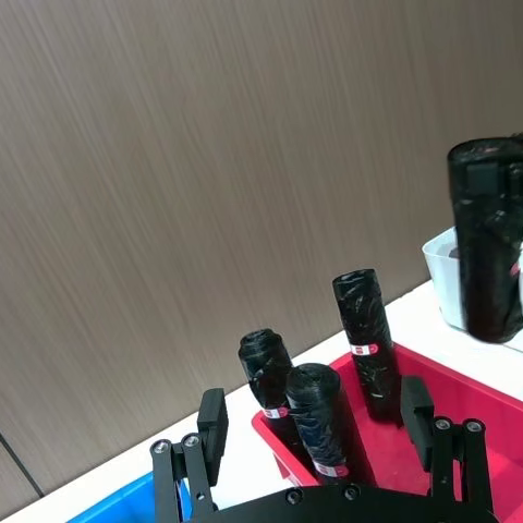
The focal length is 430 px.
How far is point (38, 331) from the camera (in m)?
0.485
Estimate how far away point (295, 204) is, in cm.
60.1
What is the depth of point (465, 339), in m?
0.561
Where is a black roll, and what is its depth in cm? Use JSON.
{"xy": [357, 293], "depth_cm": 42.3}
